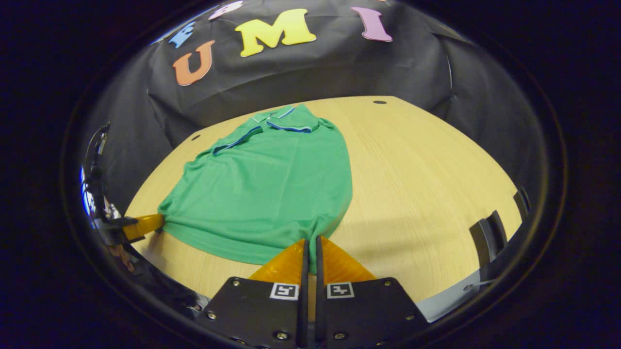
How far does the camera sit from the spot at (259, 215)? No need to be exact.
192 millimetres
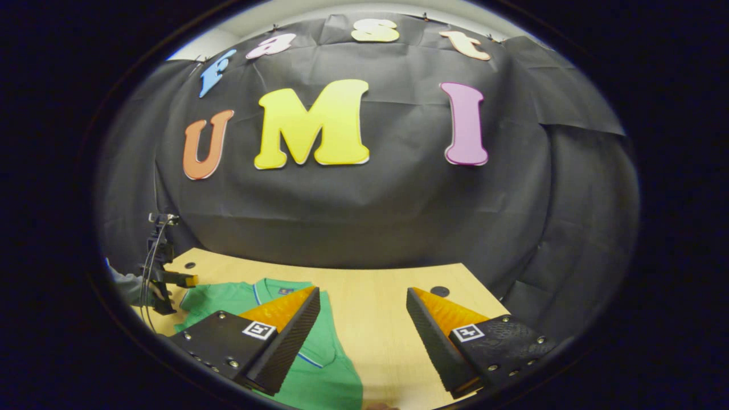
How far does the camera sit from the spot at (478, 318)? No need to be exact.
77 millimetres
